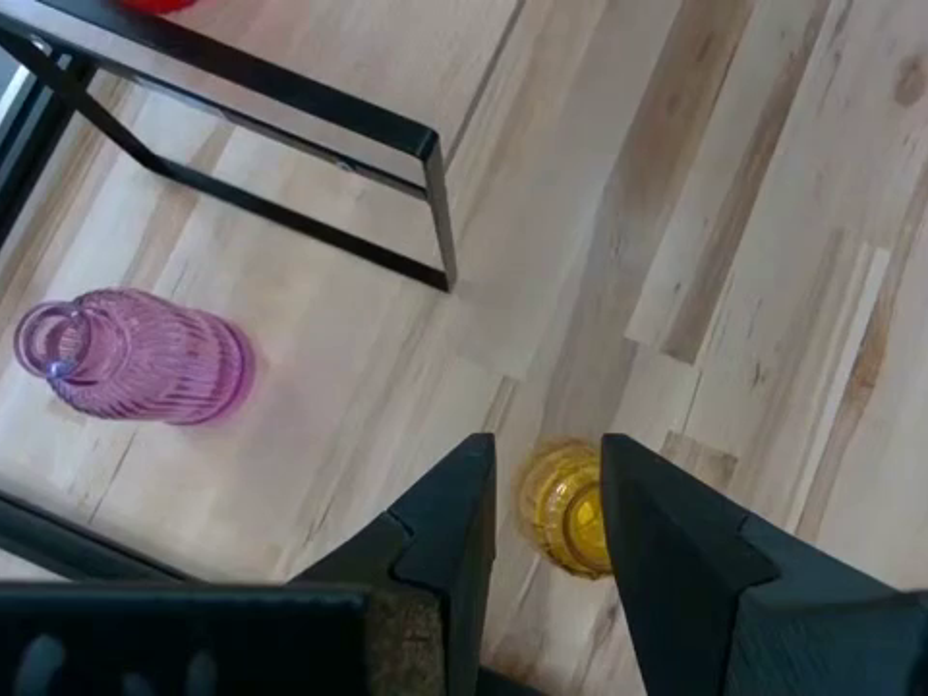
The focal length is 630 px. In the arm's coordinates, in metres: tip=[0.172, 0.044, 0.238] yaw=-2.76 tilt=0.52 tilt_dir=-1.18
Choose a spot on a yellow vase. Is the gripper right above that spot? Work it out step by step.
Yellow vase: at (557, 490)
Spot straight below the gripper: (520, 461)
Offset right in the image ≈ 0.014 m
Offset up in the image ≈ -0.012 m
Image right, in the arm's axes = (cos(yaw), sin(yaw)) = (cos(-2.76), sin(-2.76)) = (-0.928, -0.372)
Image up, in the arm's axes = (-sin(yaw), cos(yaw)) = (0.372, -0.928)
Move = offset right * image right + offset up * image up = 0.014 * (-0.928, -0.372) + (-0.012) * (0.372, -0.928) = (-0.017, 0.006) m
Goal = tip + move = (0.172, 0.044) + (-0.017, 0.006) = (0.155, 0.050) m
Distance to move = sqrt((-0.017)^2 + 0.006^2) = 0.018 m
Lined up (within 0.02 m)? 0.018 < 0.02, so yes
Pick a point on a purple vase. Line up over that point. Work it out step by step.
Purple vase: at (140, 358)
Spot straight below the gripper: (520, 461)
Offset right in the image ≈ -0.168 m
Offset up in the image ≈ 0.044 m
Image right, in the arm's axes = (cos(yaw), sin(yaw)) = (cos(-2.76), sin(-2.76)) = (-0.928, -0.372)
Image up, in the arm's axes = (-sin(yaw), cos(yaw)) = (0.372, -0.928)
Move = offset right * image right + offset up * image up = -0.168 * (-0.928, -0.372) + 0.044 * (0.372, -0.928) = (0.172, 0.022) m
Goal = tip + move = (0.172, 0.044) + (0.172, 0.022) = (0.344, 0.066) m
Distance to move = sqrt(0.172^2 + 0.022^2) = 0.173 m
Lined up before moving (within 0.02 m)? 0.173 >= 0.02, so no
